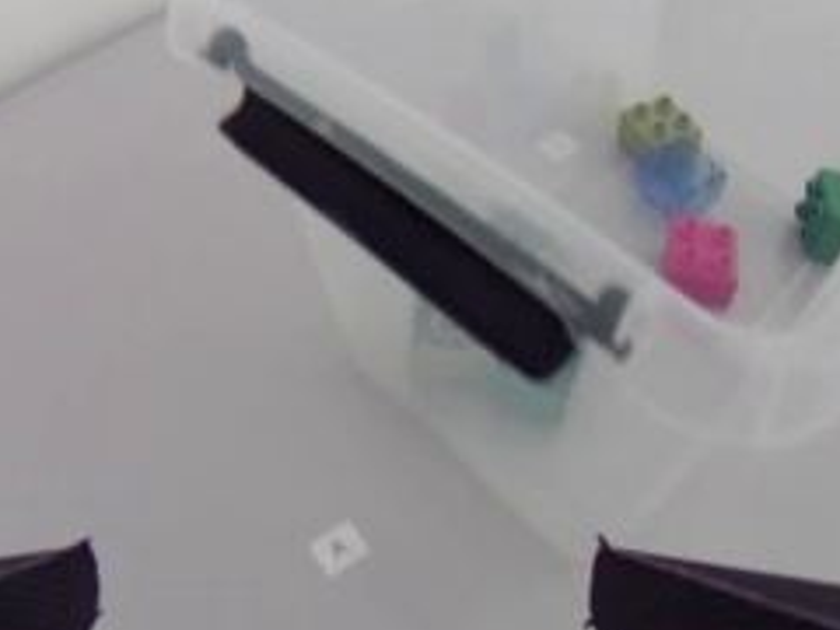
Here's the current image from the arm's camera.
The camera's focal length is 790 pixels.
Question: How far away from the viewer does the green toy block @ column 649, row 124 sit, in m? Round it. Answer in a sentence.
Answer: The green toy block @ column 649, row 124 lies at roughly 0.36 metres from the camera.

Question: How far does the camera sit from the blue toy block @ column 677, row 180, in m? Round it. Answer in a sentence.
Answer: The range from the camera to the blue toy block @ column 677, row 180 is 0.35 metres.

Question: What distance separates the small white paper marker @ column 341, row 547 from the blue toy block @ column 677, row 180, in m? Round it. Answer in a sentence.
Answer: The 3D distance between the small white paper marker @ column 341, row 547 and the blue toy block @ column 677, row 180 comes to 0.23 metres.

